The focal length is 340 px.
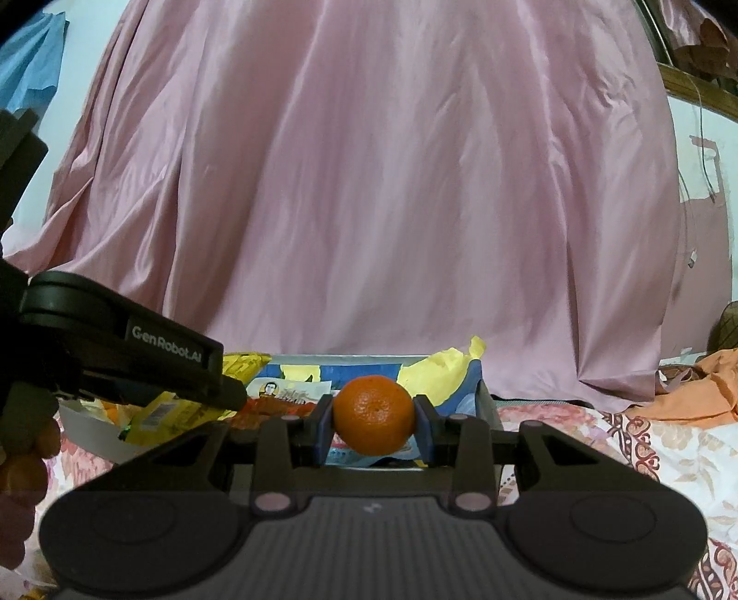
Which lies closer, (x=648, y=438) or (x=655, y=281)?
(x=648, y=438)

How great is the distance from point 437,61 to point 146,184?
46.6cm

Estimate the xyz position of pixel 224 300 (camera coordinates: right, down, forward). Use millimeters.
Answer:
(-237, -31, 507)

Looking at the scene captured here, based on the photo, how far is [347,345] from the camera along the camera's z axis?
47.3cm

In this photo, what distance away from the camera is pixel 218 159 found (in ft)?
1.332

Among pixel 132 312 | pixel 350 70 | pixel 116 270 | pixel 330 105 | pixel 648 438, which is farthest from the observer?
pixel 330 105

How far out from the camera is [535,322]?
18.24 inches

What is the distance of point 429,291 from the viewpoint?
0.450 meters

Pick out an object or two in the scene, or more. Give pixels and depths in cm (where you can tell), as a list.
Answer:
- orange mandarin [374,413]: 12.1 cm
- box [487,402]

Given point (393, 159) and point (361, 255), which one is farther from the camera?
point (361, 255)

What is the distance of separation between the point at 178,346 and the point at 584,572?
122 millimetres

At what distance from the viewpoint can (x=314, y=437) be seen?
0.318 feet

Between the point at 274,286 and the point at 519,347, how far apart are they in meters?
0.372

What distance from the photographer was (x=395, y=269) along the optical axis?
439mm

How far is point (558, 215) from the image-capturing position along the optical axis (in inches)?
17.80

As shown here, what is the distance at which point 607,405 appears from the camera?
0.335 metres

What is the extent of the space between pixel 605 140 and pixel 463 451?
0.491m

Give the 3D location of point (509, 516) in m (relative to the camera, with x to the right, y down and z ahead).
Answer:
(0.024, 0.034, 0.049)
